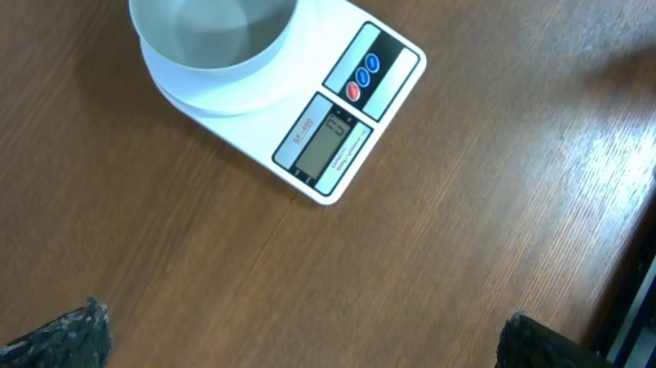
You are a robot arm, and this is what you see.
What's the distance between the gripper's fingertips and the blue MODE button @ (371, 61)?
28.7cm, roughly.
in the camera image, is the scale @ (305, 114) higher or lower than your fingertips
The scale @ (305, 114) is higher in the camera image.
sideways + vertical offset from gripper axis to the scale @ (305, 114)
The gripper should go 0.4cm left and 2.4cm down.
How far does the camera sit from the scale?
The scale sits about 33.6cm away.
